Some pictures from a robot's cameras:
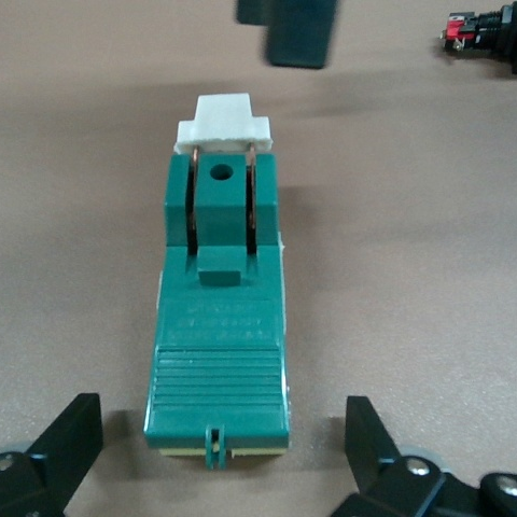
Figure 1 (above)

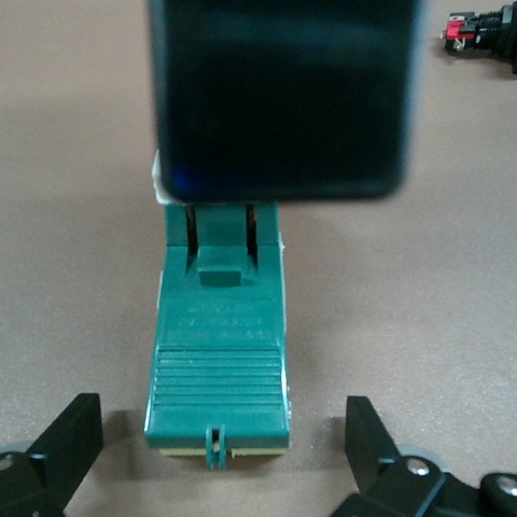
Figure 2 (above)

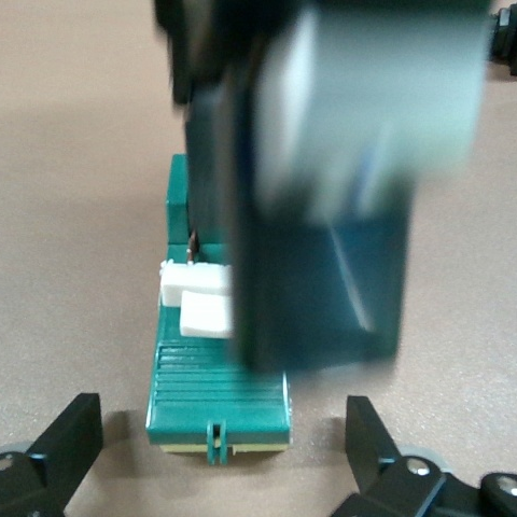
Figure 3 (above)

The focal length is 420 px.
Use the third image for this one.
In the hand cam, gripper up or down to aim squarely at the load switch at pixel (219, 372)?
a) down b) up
b) up
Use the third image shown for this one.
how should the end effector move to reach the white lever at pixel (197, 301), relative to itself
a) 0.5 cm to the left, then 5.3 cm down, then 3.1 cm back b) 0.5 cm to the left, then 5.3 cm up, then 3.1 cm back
b) 0.5 cm to the left, then 5.3 cm up, then 3.1 cm back
